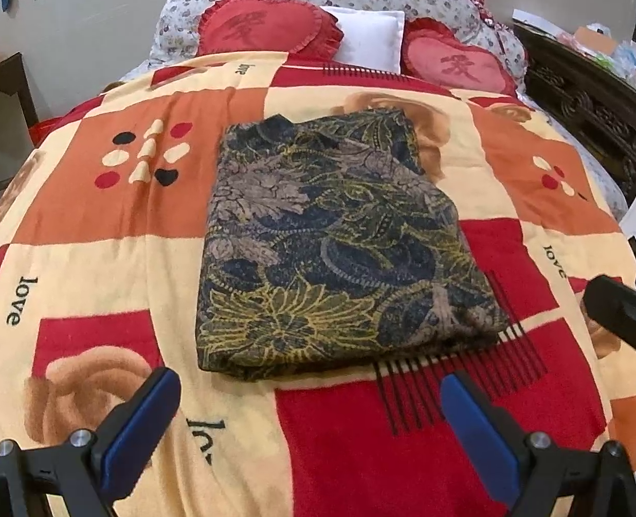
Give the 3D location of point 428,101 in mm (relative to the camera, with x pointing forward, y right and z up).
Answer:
(404, 162, 234)

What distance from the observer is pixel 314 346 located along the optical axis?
183mm

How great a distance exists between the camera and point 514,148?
1.313 feet

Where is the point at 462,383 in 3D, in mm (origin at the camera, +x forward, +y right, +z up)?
(94, 50, -42)

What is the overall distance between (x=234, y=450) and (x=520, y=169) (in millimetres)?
488

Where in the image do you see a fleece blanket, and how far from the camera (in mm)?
(127, 258), 245 mm

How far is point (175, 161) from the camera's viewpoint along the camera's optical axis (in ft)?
1.075

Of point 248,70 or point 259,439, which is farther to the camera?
point 248,70

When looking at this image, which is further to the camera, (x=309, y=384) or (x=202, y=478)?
(x=309, y=384)

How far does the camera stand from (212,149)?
343mm

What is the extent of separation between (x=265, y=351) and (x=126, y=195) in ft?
0.783

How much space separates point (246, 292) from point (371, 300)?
84 millimetres

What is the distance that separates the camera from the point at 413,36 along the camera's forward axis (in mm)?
797

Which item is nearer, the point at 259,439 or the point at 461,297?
the point at 259,439

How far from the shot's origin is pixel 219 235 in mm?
230

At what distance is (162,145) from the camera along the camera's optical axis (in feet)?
1.099

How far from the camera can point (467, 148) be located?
372 millimetres

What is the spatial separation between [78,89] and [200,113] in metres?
1.419
